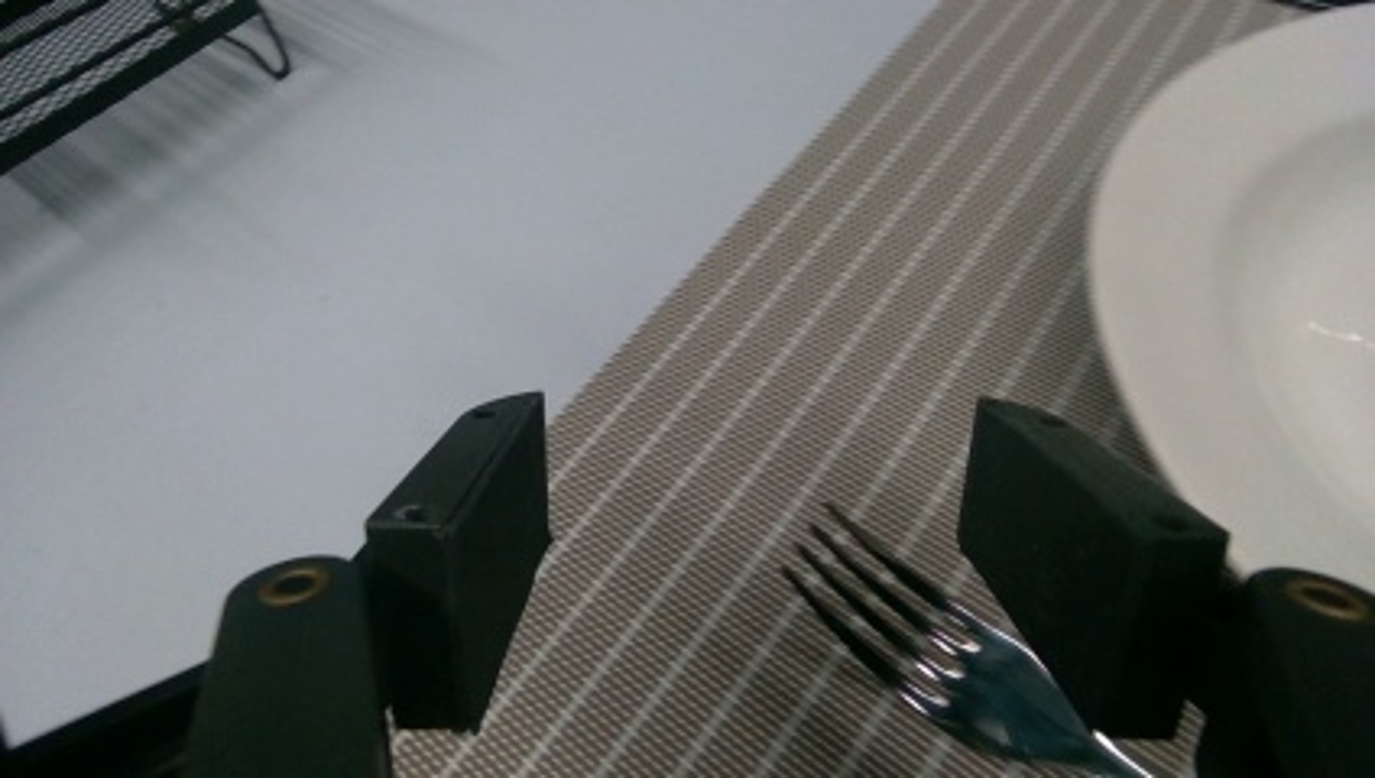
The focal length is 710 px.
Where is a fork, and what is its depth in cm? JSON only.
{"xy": [968, 675], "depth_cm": 14.3}
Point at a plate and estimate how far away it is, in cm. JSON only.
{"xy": [1233, 202], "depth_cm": 16.5}
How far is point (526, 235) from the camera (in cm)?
21.7
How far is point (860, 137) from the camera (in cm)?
22.6
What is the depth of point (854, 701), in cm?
14.4
